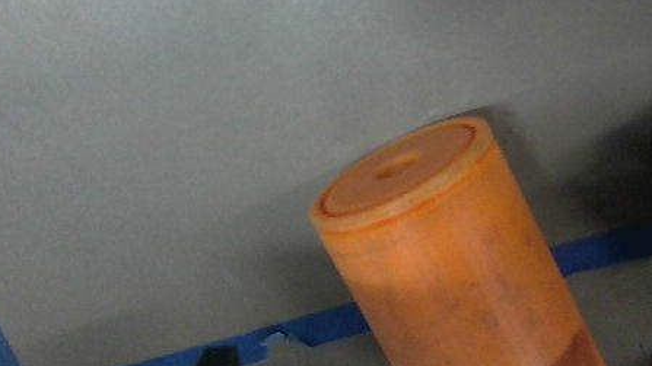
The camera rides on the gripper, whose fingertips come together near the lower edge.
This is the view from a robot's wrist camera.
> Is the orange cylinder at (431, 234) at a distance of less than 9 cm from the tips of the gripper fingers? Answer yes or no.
yes
